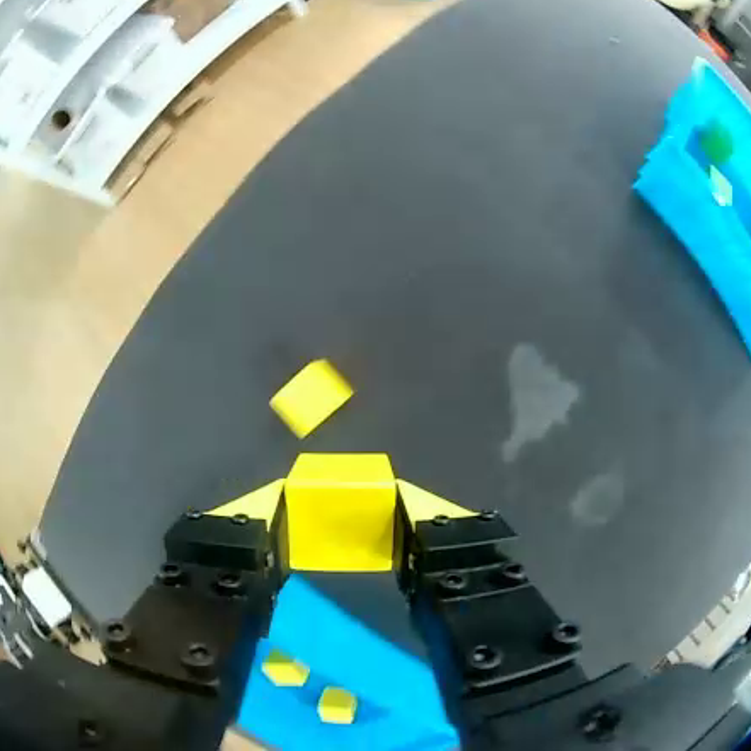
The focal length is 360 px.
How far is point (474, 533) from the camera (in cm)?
8.0
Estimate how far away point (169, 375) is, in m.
0.258
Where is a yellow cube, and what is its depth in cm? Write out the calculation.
Position in the image: (317, 392)
Edges: (293, 377), (328, 416)
Apparent size = sqrt((328 - 293)**2 + (416 - 377)**2) = 52 px
Actual size ~ 3.1 cm
Distance from the camera = focal length * actual size / apparent size = 360 * 3.1 / 52 = 21.5 cm
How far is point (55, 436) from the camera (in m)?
1.195
